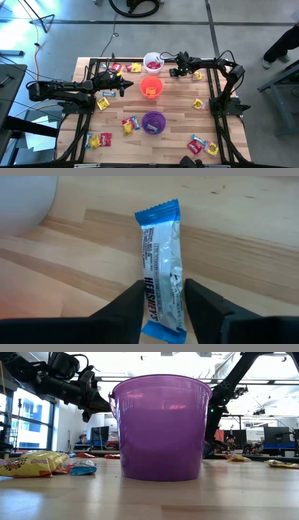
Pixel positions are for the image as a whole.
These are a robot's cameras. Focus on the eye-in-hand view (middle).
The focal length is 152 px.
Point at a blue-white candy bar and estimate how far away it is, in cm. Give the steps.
Location: (160, 269)
Opposite edges: (143, 273), (182, 271)
Span in the image = sqrt((182 - 143)^2 + (273 - 271)^2) = 39 px
Physical span: about 2.4 cm
Depth = focal length * physical span / span in the image = 152 * 2.4 / 39 = 9.4 cm
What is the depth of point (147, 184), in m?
0.111
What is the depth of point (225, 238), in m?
0.101
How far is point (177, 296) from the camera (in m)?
0.094
